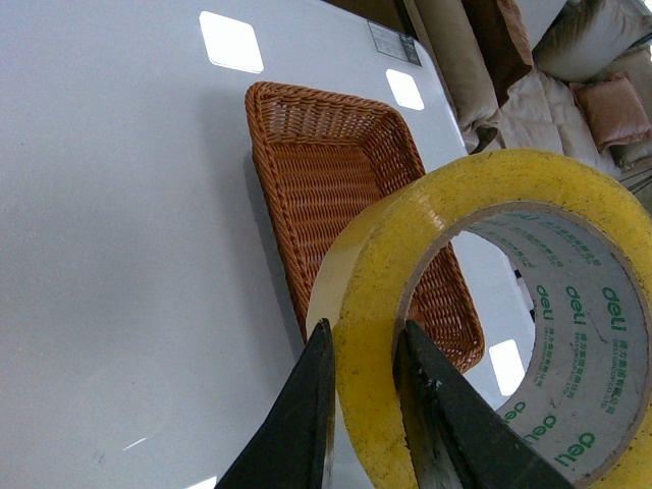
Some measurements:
Guess how far the point at 333,173 is from the lens. Answer in centimeters. Answer: 51.3 centimeters
How far are the point at 520,176 and the point at 534,430 from each other? Answer in centimeters. Answer: 8.4 centimeters
distance the point at 207,218 and the point at 561,160
Answer in centimeters. Answer: 34.1 centimeters
please estimate depth for the point at 220,65
Answer in centimeters. Answer: 48.6 centimeters
What depth does the camera see the point at 207,218 at? Answer in centimeters. Answer: 39.8 centimeters
